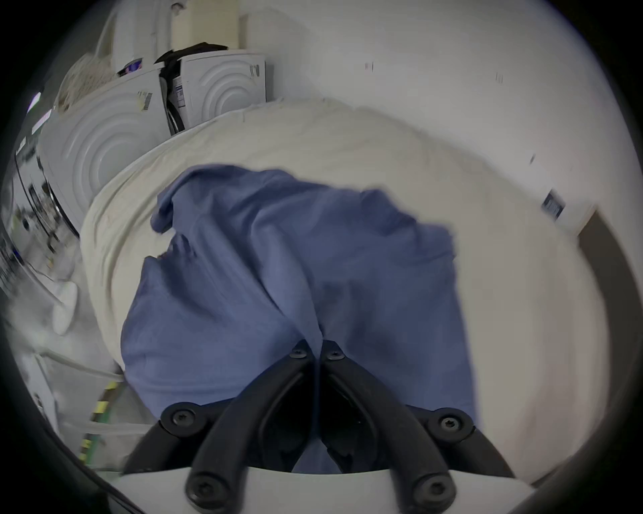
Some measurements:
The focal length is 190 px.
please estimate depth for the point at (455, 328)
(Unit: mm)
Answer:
Roughly 149 millimetres.
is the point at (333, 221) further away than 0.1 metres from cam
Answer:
Yes.
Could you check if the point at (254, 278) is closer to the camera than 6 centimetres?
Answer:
No.
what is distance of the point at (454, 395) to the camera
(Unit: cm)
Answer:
Roughly 11.3 centimetres.
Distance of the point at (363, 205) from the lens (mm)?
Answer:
Roughly 196 millimetres.
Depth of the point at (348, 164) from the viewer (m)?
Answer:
Roughly 0.297 metres.
